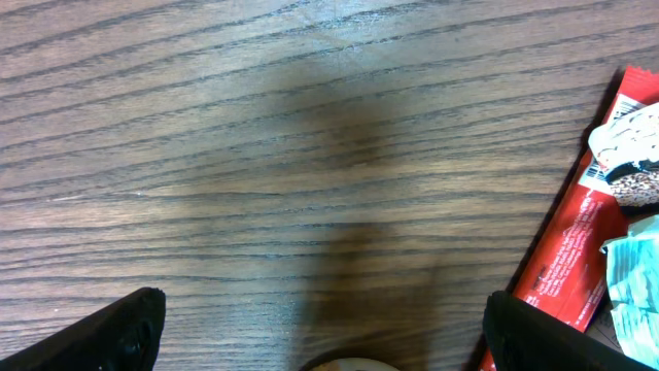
Prompt: Report the depth value at the spot at pixel (66, 14).
A. 6.2 cm
B. 3.4 cm
C. 11.3 cm
Response: C

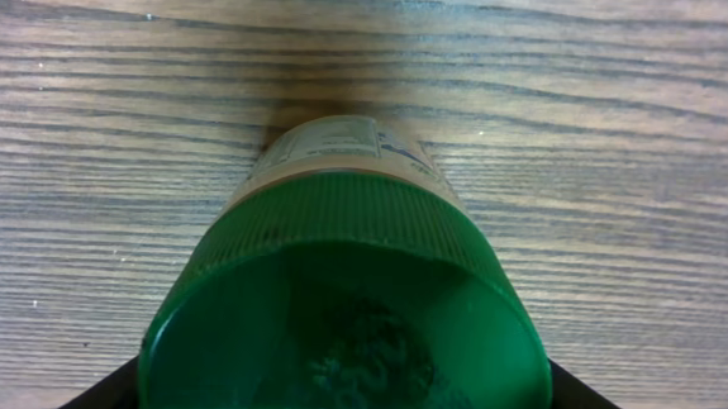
Prompt: Report the depth value at the spot at pixel (609, 112).
A. 13.2 cm
B. 9.0 cm
Response: A

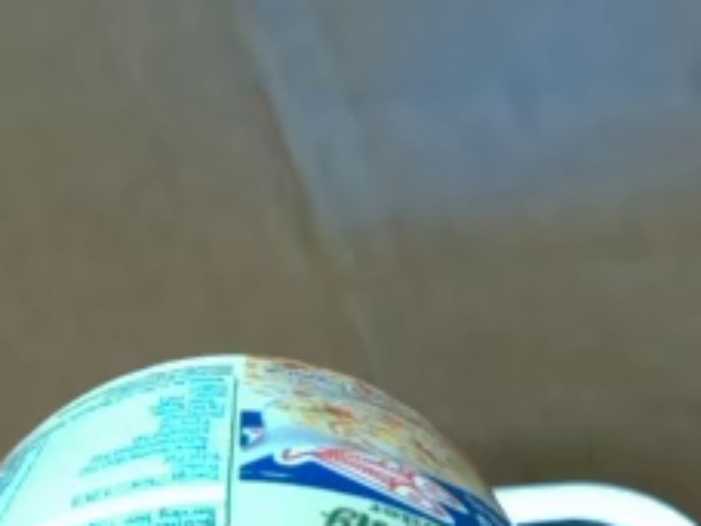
Prompt: Report the depth value at the spot at pixel (352, 72).
A. 18.5 cm
B. 26.4 cm
C. 13.0 cm
Response: A

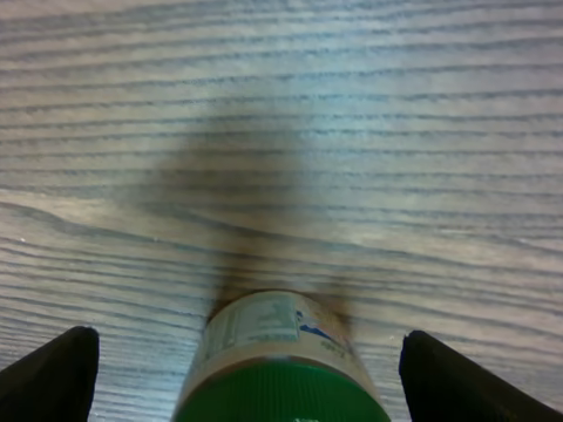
Prompt: Report the depth value at the spot at pixel (375, 224).
A. 16.1 cm
B. 4.4 cm
C. 30.8 cm
D. 8.4 cm
Response: A

